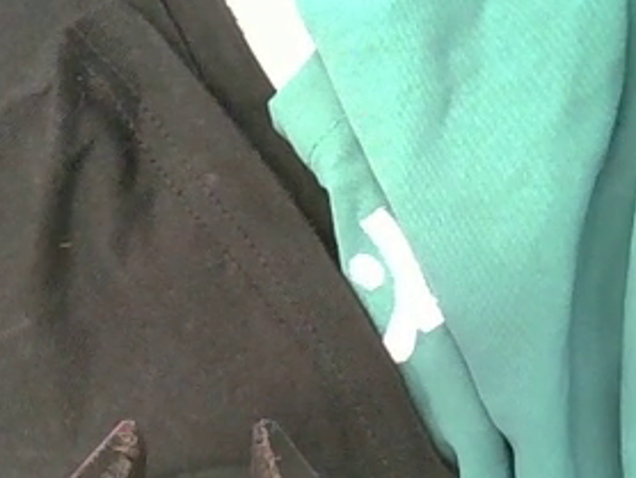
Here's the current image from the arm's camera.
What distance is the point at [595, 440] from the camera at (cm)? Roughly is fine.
Looks like 17 cm.
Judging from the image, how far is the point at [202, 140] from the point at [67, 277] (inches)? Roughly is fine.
My estimate is 2 in.
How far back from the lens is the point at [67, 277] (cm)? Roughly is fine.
Around 21 cm.
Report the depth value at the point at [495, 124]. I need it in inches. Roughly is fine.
It's about 7 in away.
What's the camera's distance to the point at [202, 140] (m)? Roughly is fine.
0.20 m or so.
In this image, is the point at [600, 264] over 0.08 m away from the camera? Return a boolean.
true
